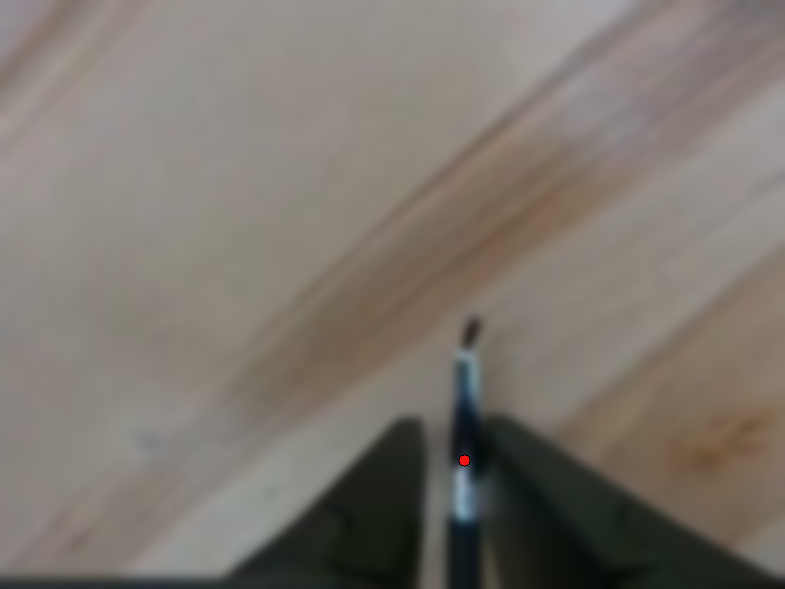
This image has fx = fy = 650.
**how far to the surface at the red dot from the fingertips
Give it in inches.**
Looks like 0.2 inches.

